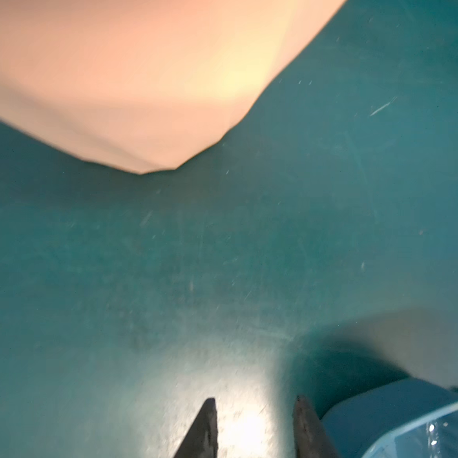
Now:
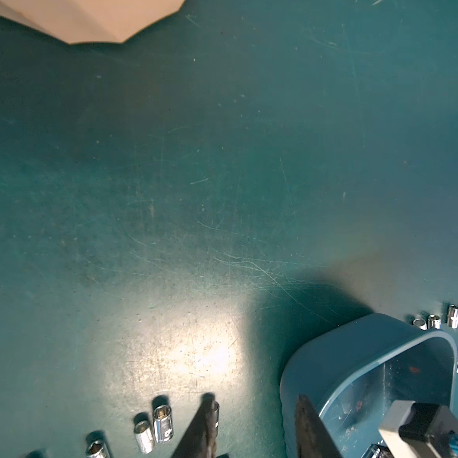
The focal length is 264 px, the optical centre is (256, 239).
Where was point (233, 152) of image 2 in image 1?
[258, 236]
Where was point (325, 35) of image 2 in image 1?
[331, 140]
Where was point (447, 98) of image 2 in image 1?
[455, 174]
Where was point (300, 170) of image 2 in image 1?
[317, 246]
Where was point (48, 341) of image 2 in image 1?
[102, 400]
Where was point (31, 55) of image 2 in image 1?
[115, 181]
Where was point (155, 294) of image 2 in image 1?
[191, 360]
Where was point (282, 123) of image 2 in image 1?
[299, 209]
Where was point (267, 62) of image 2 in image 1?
[284, 165]
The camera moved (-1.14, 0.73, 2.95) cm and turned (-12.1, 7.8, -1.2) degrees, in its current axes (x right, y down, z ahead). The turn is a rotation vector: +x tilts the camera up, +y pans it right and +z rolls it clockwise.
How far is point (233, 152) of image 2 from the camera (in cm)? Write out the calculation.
Same point in image 1: (258, 236)
Lens distortion: small, but non-square pixels can throw off triangulation
Depth by eye ≈ 17.9 cm
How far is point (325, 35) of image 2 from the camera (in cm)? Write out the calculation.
Same point in image 1: (331, 140)
Lens distortion: small, but non-square pixels can throw off triangulation
Depth by eye ≈ 18.7 cm
